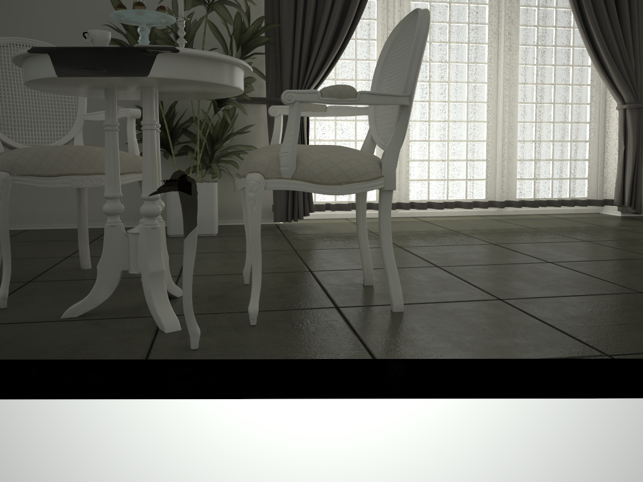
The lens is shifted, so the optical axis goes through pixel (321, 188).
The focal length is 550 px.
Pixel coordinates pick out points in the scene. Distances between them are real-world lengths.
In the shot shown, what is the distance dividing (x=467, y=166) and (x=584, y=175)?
1.05 m

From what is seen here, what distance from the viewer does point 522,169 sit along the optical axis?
4.56 meters

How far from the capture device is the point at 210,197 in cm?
367

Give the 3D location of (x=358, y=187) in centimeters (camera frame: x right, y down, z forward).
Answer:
(12, 0, 179)

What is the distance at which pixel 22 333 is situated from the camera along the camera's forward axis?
1.66m

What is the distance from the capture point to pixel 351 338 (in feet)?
5.27

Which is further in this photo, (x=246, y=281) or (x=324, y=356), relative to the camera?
(x=246, y=281)

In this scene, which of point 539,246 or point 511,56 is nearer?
point 539,246

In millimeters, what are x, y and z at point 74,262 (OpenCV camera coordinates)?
(-1238, 368, 2778)

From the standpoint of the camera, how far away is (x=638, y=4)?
14.8 ft

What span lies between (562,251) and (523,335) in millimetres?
1614

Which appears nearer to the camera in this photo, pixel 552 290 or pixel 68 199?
pixel 552 290

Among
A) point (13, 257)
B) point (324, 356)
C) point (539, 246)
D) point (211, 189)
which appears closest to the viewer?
point (324, 356)

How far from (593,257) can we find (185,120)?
2902mm

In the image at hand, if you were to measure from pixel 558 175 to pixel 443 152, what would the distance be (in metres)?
1.03

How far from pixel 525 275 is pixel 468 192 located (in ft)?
6.87

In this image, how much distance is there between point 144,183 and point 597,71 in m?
4.07

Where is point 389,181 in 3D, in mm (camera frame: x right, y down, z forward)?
(229, -25, 1861)

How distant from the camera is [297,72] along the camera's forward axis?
13.3ft

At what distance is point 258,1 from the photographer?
166 inches

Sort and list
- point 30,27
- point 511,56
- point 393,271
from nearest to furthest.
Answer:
point 393,271 → point 30,27 → point 511,56

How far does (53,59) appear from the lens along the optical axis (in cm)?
172

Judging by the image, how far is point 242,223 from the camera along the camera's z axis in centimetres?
430
